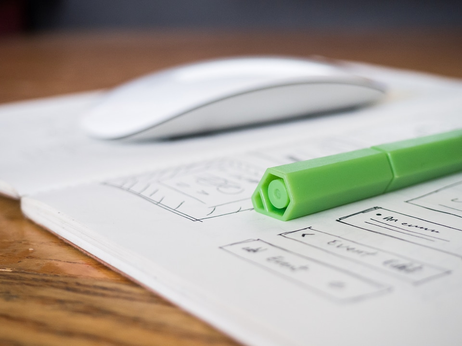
Question: which is deeper the white computer mouse at (x=226, y=98) or the green pen cap at (x=322, y=183)
Answer: The white computer mouse

Question: Give the 3D distance separating the white computer mouse at (x=226, y=98) and the green pen cap at (x=322, y=183).
Answer: About 8.8 centimetres

Question: What's the spatial distance between pixel (x=132, y=243) and pixel (x=338, y=189)?
Answer: About 5.2 centimetres

Question: How far does pixel (x=132, y=243) lie from the point of view of this shot?
Answer: About 18.3 centimetres

Question: What's the z-distance of pixel (x=338, y=189) from the camera?
Answer: About 19.7 centimetres

Question: depth of pixel (x=276, y=242)
Answer: About 18.3 centimetres

Question: Quick sanity check: pixel (x=77, y=236) more than 11 centimetres out from the camera? True or false?
Answer: True

Question: What is the direct line distance between pixel (x=276, y=242) and pixel (x=77, y=236)?
Answer: About 4.8 centimetres

